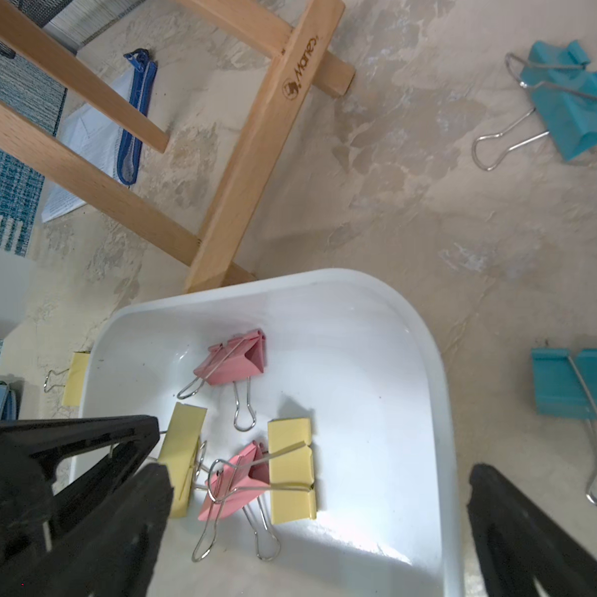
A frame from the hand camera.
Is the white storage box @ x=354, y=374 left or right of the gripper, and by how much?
About 21 millimetres right.

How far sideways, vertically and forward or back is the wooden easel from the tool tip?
About 9 millimetres left, 113 millimetres up and 171 millimetres forward.

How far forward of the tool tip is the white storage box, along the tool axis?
Something like 99 millimetres.

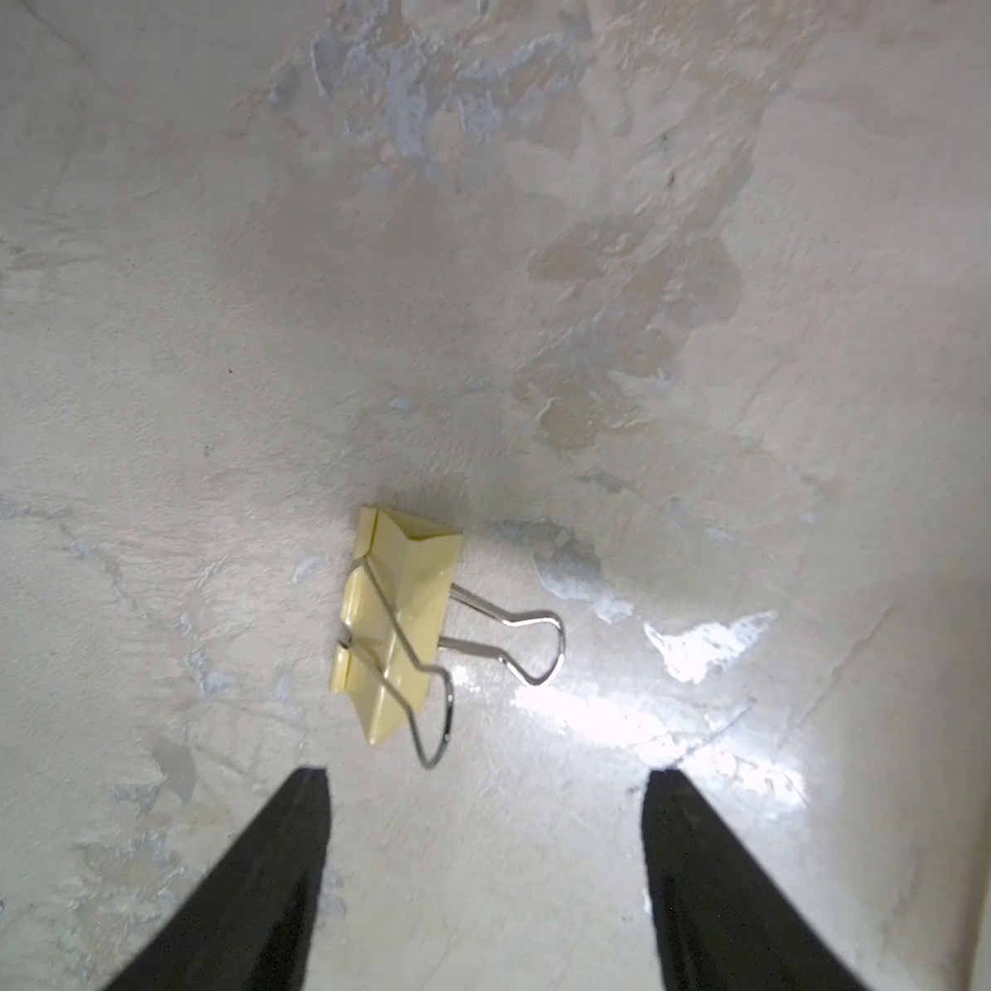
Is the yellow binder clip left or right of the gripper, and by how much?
About 21 millimetres left.

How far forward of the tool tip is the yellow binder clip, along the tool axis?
Something like 51 millimetres.

